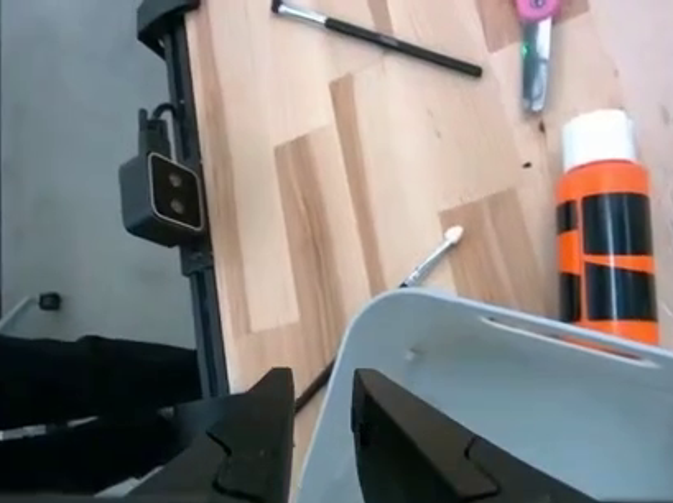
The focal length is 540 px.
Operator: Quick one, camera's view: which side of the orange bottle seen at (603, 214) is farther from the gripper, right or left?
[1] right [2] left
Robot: [1]
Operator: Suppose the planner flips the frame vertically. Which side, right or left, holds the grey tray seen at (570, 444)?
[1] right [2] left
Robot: [1]
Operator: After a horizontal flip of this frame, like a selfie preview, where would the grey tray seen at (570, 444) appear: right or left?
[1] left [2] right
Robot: [1]
